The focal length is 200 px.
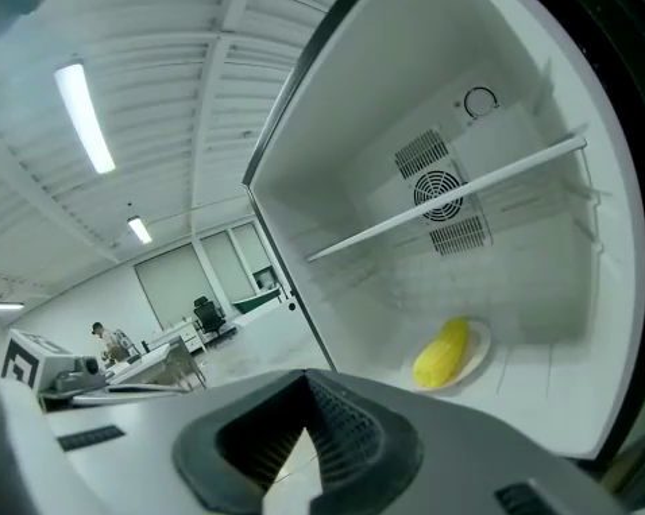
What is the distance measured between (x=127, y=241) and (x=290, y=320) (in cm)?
375.0

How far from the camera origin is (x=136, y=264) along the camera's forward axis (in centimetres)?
367.5

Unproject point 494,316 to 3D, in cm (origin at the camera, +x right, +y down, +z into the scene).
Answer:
(28.7, 9.0, 27.5)

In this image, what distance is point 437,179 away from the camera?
0.285 metres

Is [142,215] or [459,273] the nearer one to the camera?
[459,273]

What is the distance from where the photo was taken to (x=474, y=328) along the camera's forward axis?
0.300m

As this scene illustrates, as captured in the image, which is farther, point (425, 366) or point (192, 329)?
point (192, 329)

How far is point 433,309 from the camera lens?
0.367 meters

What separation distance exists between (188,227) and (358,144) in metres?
4.949

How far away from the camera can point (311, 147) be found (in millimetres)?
290

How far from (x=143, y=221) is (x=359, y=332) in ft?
14.105

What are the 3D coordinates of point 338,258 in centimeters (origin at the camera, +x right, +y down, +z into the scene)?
(2.9, 0.1, 37.9)

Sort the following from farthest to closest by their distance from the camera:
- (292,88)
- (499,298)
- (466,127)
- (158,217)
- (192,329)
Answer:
(192,329), (158,217), (499,298), (466,127), (292,88)

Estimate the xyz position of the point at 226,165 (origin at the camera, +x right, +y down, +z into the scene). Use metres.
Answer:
(-1.549, -1.540, 3.012)

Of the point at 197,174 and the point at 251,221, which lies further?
the point at 251,221

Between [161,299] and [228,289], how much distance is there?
5.405ft

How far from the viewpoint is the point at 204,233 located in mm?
4248

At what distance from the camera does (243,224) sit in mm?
4485

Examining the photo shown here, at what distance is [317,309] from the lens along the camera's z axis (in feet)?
1.102

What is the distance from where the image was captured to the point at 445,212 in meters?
0.291

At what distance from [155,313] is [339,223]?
17.077 ft

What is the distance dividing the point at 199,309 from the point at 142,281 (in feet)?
5.034

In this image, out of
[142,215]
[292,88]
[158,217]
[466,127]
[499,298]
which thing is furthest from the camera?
[158,217]
